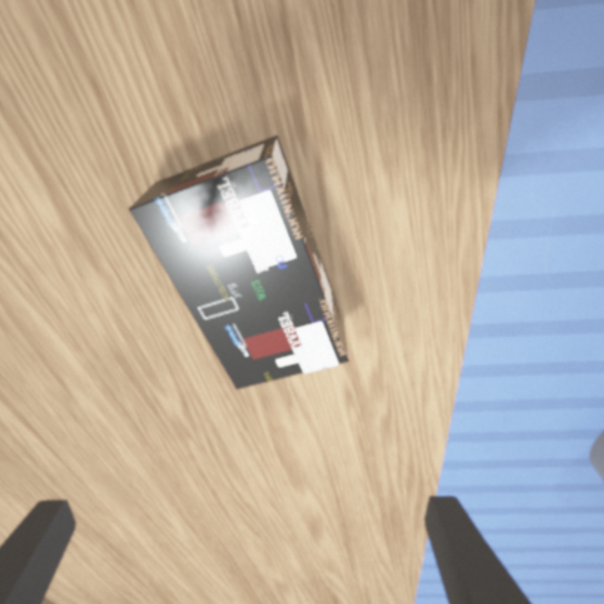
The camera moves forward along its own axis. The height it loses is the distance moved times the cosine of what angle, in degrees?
33
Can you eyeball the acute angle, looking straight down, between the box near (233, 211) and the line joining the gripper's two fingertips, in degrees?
70
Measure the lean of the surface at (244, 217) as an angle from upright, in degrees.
90
